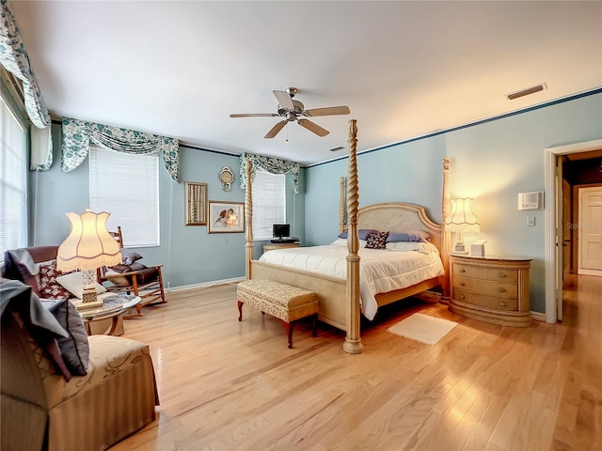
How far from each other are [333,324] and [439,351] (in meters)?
1.00

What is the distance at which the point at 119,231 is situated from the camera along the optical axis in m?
3.92

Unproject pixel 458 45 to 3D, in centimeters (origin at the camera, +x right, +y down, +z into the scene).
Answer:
(127, -145, 210)

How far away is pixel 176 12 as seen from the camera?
1755 millimetres

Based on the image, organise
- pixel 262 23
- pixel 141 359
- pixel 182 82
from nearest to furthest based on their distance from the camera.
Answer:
pixel 141 359, pixel 262 23, pixel 182 82

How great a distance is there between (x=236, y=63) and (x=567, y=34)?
2.63 m

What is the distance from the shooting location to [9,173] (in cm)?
269

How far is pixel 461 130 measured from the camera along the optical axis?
3873 millimetres

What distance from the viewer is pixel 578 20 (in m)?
1.85

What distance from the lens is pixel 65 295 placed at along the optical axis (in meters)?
2.52

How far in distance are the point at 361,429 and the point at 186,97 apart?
136 inches

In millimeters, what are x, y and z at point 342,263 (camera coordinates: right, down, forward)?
(457, 416, 2840)

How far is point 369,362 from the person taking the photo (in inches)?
88.8

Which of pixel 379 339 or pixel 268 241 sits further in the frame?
pixel 268 241

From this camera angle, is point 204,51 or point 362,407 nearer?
point 362,407

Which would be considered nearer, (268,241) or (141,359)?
(141,359)

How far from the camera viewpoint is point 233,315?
3432 millimetres

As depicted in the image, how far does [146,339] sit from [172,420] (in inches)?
55.5

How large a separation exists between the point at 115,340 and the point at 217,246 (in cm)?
355

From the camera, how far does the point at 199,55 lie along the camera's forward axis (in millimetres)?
2219

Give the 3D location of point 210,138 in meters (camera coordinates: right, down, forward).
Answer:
(-1.54, -1.48, 4.43)

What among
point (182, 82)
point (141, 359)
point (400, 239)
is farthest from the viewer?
point (400, 239)

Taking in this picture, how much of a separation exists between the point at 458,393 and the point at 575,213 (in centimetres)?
647
